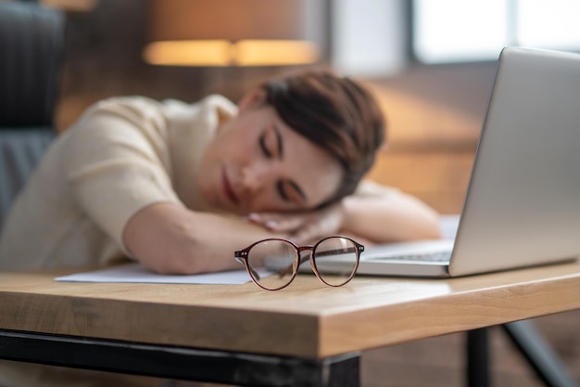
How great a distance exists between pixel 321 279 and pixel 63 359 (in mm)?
249

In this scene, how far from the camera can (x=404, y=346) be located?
2.43 m

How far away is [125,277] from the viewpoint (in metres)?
0.96

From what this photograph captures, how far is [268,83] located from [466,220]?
0.63m

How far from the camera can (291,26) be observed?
2.40 metres

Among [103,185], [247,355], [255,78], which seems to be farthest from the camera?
[255,78]

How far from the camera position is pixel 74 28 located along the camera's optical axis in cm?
314

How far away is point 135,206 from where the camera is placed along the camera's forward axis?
109cm

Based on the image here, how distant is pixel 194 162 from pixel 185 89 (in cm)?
157

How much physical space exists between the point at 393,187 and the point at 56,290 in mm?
1783

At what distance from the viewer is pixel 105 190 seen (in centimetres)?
114

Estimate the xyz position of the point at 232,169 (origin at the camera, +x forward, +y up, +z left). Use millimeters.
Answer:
(1339, 37, 88)

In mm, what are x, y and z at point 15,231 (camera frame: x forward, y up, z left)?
(1403, -60, 437)

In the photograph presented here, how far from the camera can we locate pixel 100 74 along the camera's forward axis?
3.11 metres

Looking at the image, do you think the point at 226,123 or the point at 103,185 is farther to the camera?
the point at 226,123

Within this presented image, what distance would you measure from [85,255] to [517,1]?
5.26ft

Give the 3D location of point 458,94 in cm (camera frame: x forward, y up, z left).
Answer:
(243, 27, -46)

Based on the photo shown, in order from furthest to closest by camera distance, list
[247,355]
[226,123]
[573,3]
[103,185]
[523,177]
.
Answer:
1. [573,3]
2. [226,123]
3. [103,185]
4. [523,177]
5. [247,355]

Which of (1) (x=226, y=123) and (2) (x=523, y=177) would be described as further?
(1) (x=226, y=123)

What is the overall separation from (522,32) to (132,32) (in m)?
1.37

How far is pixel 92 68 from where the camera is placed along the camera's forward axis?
10.2 feet

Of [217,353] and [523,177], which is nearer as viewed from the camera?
[217,353]

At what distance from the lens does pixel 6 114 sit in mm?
1723
